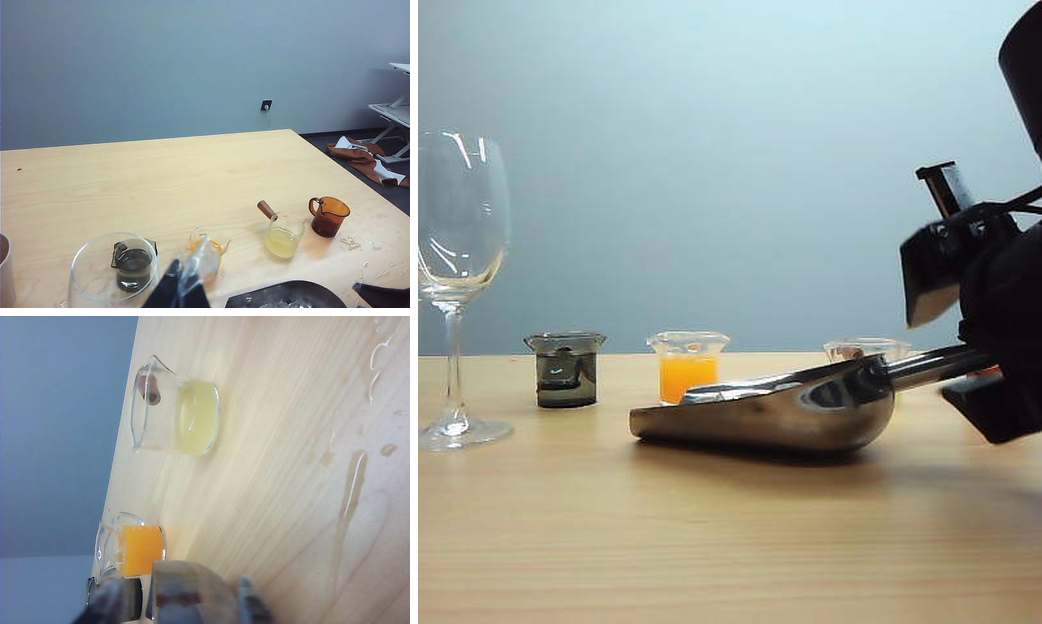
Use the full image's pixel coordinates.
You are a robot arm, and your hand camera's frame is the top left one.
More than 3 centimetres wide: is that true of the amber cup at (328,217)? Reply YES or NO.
YES
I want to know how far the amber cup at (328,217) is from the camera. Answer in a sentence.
The distance between the lens and the amber cup at (328,217) is 56 centimetres.
